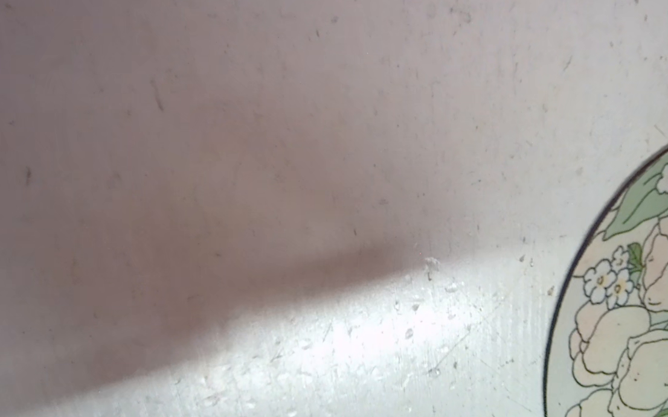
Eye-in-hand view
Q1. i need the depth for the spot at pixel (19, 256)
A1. 0.113 metres

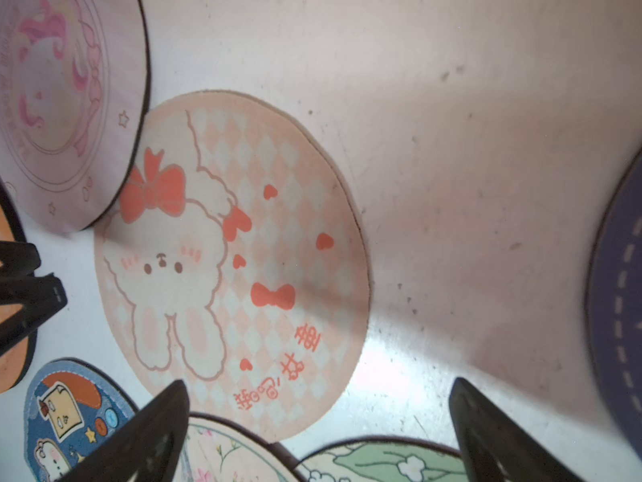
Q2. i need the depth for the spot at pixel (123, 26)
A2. 0.154 metres

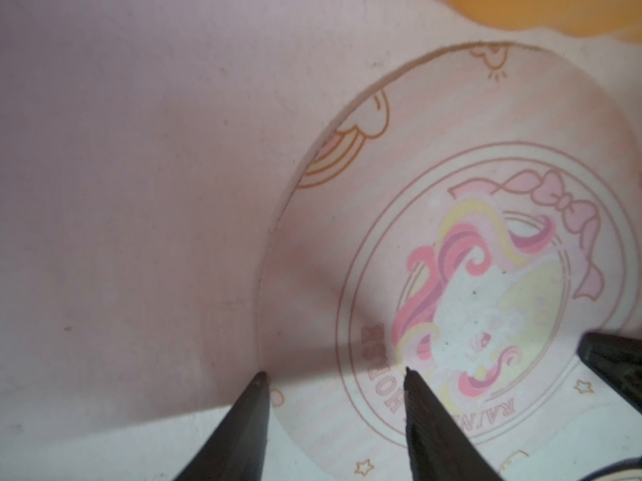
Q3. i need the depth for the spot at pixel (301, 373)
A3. 0.097 metres

